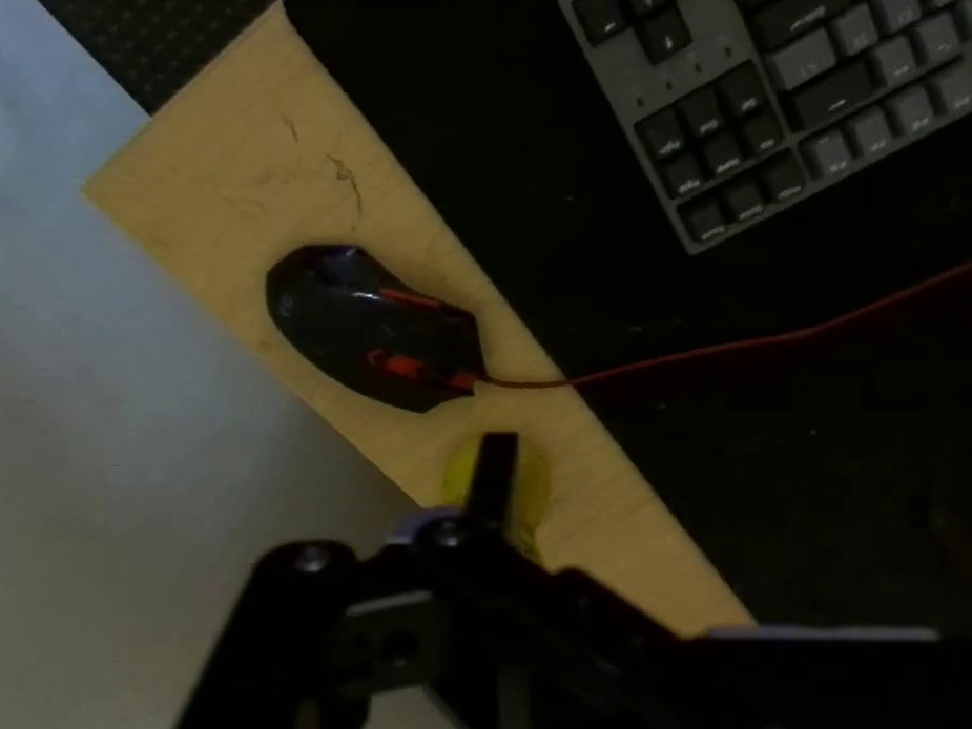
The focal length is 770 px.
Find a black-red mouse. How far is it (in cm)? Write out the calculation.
Pixel: (387, 339)
Endpoints: (272, 268), (473, 388)
Span in pixels = √((473 - 272)² + (388 - 268)²) = 234 px
Real span ≈ 11.6 cm
Distance = focal length · real span / span in pixels = 770 · 11.6 / 234 = 38.2 cm
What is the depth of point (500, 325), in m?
0.41
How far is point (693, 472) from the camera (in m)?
0.47
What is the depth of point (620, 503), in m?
0.48
